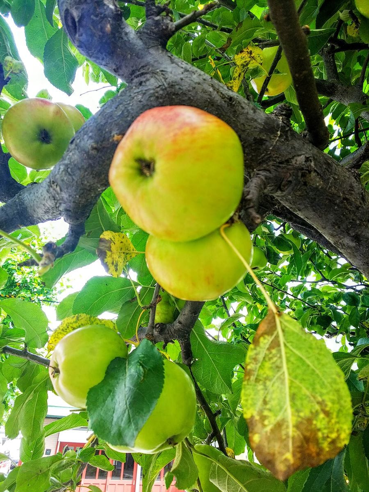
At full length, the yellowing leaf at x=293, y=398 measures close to 7.6 cm.
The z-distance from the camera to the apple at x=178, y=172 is 23.4 cm.
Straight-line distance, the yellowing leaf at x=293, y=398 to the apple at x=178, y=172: 12.7 cm.
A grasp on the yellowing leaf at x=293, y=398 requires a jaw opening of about 5.2 cm.
